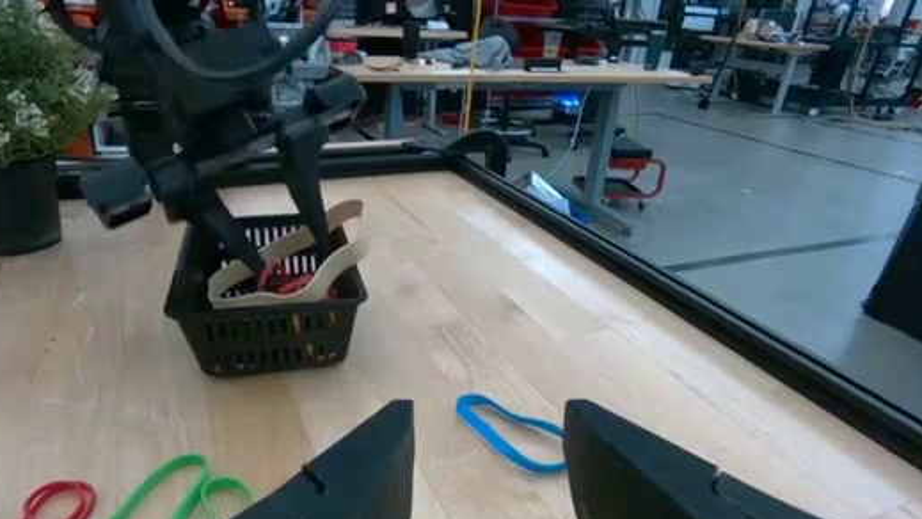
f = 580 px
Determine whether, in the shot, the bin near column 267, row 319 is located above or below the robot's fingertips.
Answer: Above
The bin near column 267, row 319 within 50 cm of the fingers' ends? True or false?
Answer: True
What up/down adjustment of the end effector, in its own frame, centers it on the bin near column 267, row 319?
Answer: Down by 5.8 cm
